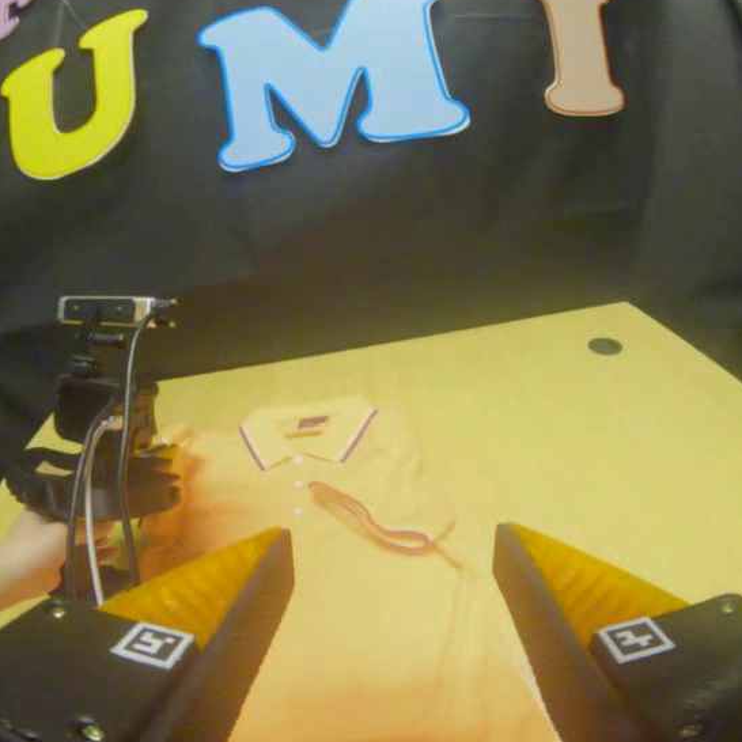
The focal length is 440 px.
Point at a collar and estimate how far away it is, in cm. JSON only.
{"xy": [314, 430], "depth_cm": 52.6}
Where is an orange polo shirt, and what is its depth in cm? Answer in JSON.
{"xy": [398, 593], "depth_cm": 31.1}
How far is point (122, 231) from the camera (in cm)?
54.5
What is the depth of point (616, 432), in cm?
44.9
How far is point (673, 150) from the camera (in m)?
0.543
